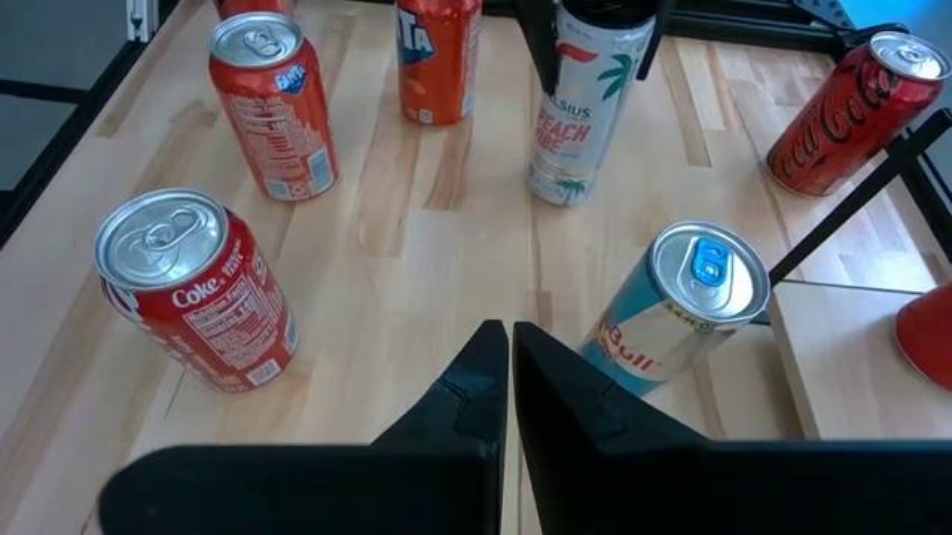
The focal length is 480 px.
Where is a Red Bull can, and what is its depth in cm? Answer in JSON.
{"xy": [680, 306], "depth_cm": 19.7}
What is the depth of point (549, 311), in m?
0.341
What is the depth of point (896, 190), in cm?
43.8
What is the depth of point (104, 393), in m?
0.286
